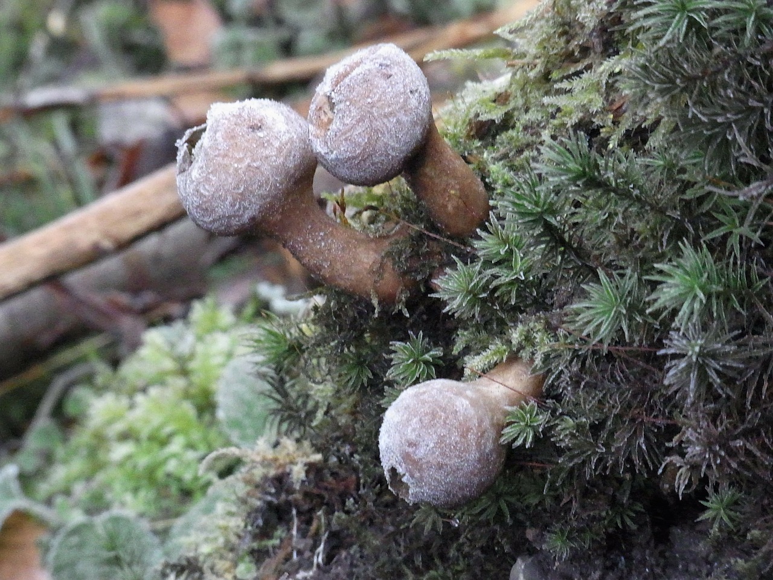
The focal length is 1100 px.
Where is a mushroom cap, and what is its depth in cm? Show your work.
Pixel: (370, 115)
Opposite edges: (342, 180), (398, 49)
Apparent size = √((398 − 342)² + (180 − 49)²) = 142 px
Actual size ≈ 2.7 cm
Depth = focal length × actual size / apparent size = 1100 × 2.7 / 142 = 20.9 cm
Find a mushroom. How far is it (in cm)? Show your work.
Pixel: (276, 194)
Opposite edges: (195, 127), (395, 298)
Apparent size = √((395 − 195)² + (298 − 127)²) = 263 px
Actual size ≈ 5.2 cm
Depth = focal length × actual size / apparent size = 1100 × 5.2 / 263 = 21.7 cm
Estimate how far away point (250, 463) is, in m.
0.270
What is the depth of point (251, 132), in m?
0.214
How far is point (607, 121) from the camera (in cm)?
22.9
